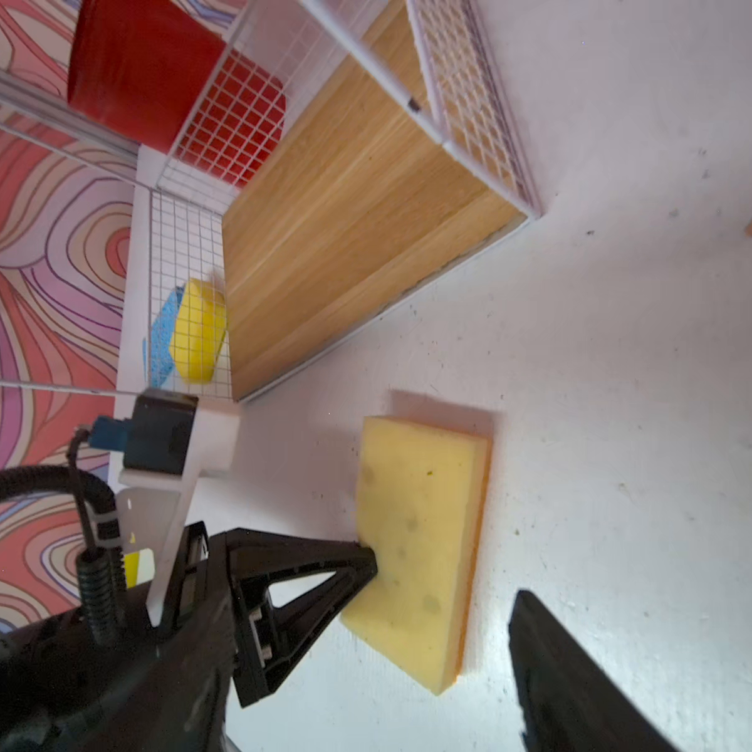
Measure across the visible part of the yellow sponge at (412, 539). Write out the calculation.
Actual size ≈ 11.7 cm
Endpoints: (396, 664), (428, 426)
Size in pixels = √((428 − 396)² + (664 − 426)²) = 240 px
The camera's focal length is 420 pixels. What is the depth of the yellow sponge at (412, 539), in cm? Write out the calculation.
Depth = focal length × actual size / size in pixels = 420 × 11.7 / 240 = 20.5 cm
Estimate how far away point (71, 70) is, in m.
0.315
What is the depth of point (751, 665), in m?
0.140
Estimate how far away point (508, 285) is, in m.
0.216
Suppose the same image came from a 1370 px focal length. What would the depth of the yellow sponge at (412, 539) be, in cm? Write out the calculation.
Depth = focal length × actual size / size in pixels = 1370 × 11.7 / 240 = 66.8 cm
